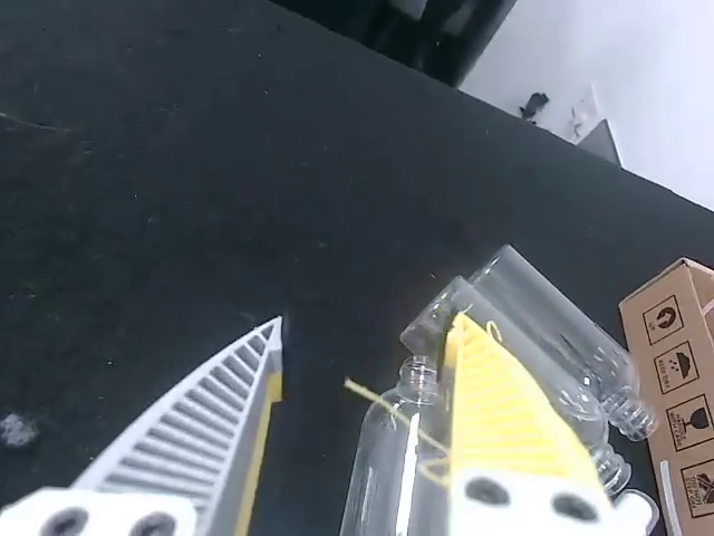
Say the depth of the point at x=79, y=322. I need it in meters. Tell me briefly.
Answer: Somewhere near 0.206 metres.
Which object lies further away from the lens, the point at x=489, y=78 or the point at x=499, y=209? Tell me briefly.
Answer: The more distant is the point at x=489, y=78.
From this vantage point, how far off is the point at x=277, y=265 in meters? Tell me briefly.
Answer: Looks like 0.258 metres.
